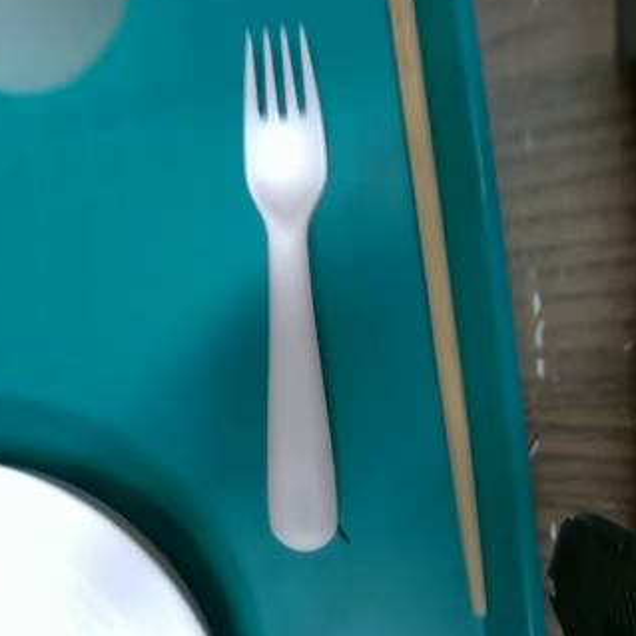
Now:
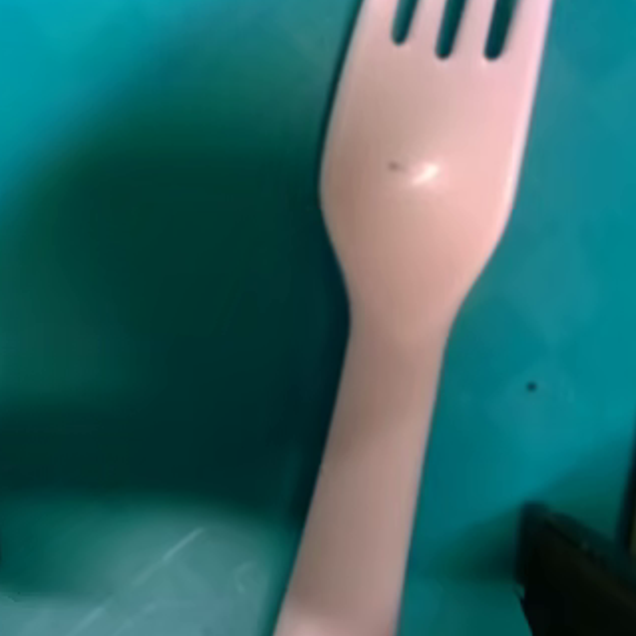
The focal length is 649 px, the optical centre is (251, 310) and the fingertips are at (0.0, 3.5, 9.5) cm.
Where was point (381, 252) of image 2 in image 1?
[273, 205]
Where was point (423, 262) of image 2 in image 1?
[290, 203]
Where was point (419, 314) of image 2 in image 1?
[293, 227]
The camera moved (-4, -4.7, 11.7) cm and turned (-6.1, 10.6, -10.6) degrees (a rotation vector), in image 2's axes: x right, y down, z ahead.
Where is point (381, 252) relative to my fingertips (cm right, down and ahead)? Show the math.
Same point in image 1: (273, 205)
Lens distortion: small
Without the rotation = (273, 205) rotated by (6.1, -10.6, 10.6) degrees = (178, 126)
Disparity in x = 178 − 381 = -203 px
Pixels from centre = 178 − 251 = -73 px
Depth = (focal length × move right − pixels from centre × move ahead) ÷ disparity = (649 × (-4) − (-73) × 11.7) ÷ (-203) = (-2596 − (-854.1)) ÷ (-203) = -1741.9 ÷ (-203) = 8.6 cm
Right of the camera = (x − centre x) × depth ÷ focal length = (381 − 251) × 8.6 ÷ 649 = 1.7 cm
Down from the camera = (y − centre y) × depth ÷ focal length = (252 − 310) × 8.6 ÷ 649 = -0.8 cm
Offset = (right, down, depth) − fingertips = (1.7, -0.8, 8.6) − (0.0, 3.5, 9.5) = (1.7, -4.3, -0.9) cm
Would closing now pinch that exact spot? no
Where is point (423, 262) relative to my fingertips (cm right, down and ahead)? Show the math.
Same point in image 1: (290, 203)
Lens distortion: small
Without the rotation = (290, 203) rotated by (6.1, -10.6, 10.6) degrees = (196, 128)
Disparity in x = 196 − 423 = -227 px
Pixels from centre = 196 − 251 = -55 px
Depth = (focal length × move right − pixels from centre × move ahead) ÷ disparity = (649 × (-4) − (-55) × 11.7) ÷ (-227) = (-2596 − (-643.5)) ÷ (-227) = -1952.5 ÷ (-227) = 8.6 cm
Right of the camera = (x − centre x) × depth ÷ focal length = (423 − 251) × 8.6 ÷ 649 = 2.3 cm
Down from the camera = (y − centre y) × depth ÷ focal length = (262 − 310) × 8.6 ÷ 649 = -0.6 cm
Offset = (right, down, depth) − fingertips = (2.3, -0.6, 8.6) − (0.0, 3.5, 9.5) = (2.3, -4.1, -0.9) cm
Would closing now pinch that exact spot? no
